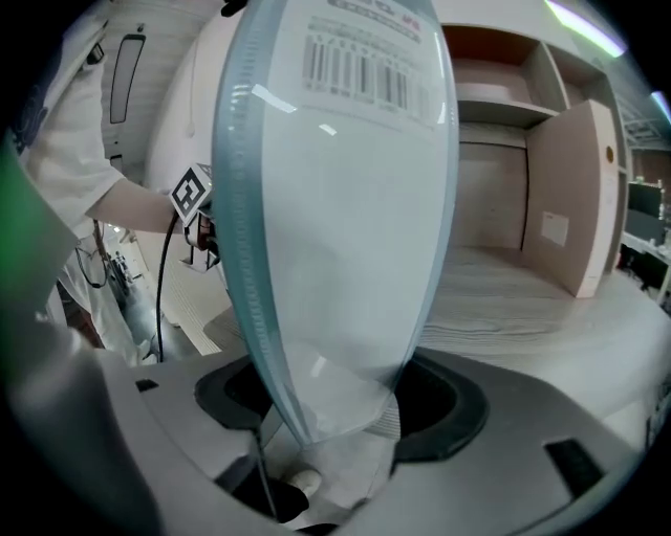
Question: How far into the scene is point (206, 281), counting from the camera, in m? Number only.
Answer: 0.591

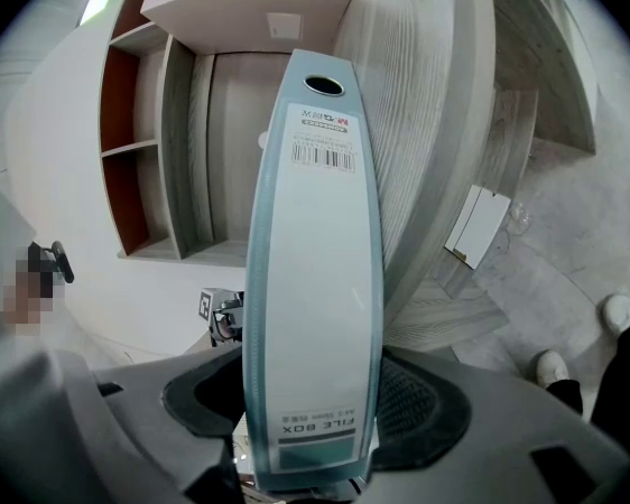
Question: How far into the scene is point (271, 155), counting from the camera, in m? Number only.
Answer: 0.069

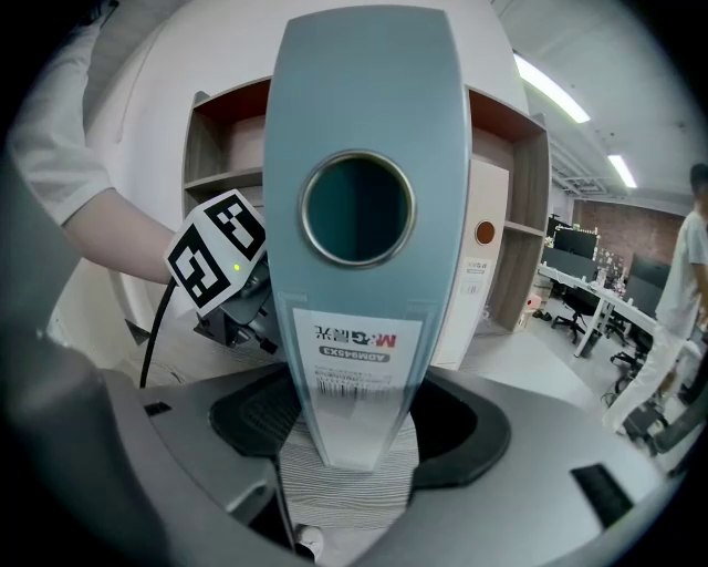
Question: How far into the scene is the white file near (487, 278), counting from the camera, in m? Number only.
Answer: 0.184

